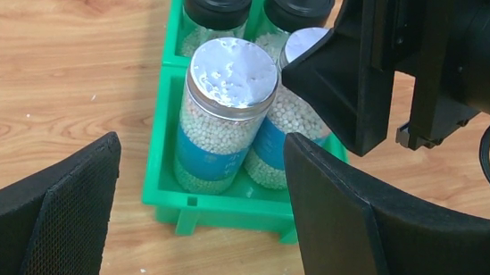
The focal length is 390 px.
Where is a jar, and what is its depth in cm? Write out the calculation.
Position in the image: (231, 76)
Edge pixels: (182, 102), (256, 132)
Size in pixels = √((256 − 182)² + (132 − 102)²) = 80 px
Physical size ≈ 5.3 cm
Distance = focal length × physical size ÷ size in pixels = 390 × 5.3 ÷ 80 = 25.8 cm
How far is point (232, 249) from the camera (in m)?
0.327
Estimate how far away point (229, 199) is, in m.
0.270
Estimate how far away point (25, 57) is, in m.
0.413
